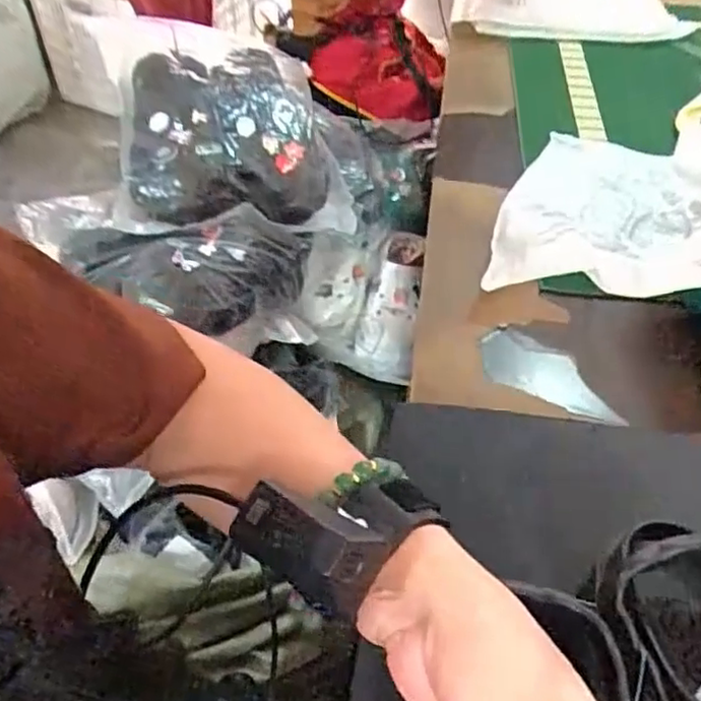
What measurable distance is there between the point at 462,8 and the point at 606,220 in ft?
1.711

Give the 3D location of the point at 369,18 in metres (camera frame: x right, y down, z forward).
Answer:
(0.031, -0.539, 1.117)

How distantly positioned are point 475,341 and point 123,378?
0.461m

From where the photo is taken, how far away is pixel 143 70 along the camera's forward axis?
0.824 metres

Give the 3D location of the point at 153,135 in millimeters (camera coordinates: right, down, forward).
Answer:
(-216, -236, 755)

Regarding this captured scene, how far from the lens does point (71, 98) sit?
6.924 feet

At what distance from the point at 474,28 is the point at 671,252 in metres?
0.598

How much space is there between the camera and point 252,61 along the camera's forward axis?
0.826 metres

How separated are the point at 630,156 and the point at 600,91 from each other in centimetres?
38.3

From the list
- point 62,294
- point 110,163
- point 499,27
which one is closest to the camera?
point 62,294

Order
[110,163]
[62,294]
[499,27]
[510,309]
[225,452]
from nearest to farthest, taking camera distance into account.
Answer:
[62,294] → [225,452] → [510,309] → [499,27] → [110,163]

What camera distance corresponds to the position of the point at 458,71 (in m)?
1.183

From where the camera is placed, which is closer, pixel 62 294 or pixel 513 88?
pixel 62 294

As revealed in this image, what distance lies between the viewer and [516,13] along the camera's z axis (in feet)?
3.566

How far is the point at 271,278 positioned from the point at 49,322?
1.540ft

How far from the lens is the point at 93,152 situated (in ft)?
6.795

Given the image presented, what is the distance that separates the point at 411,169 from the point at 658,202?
0.413 m

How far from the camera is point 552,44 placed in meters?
1.093

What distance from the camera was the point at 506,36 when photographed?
110.8 cm

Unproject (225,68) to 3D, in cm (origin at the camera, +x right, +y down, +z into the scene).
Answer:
(-14.6, -32.7, 79.8)

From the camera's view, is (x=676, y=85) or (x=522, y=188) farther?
(x=676, y=85)

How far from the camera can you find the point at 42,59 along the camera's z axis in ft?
6.840
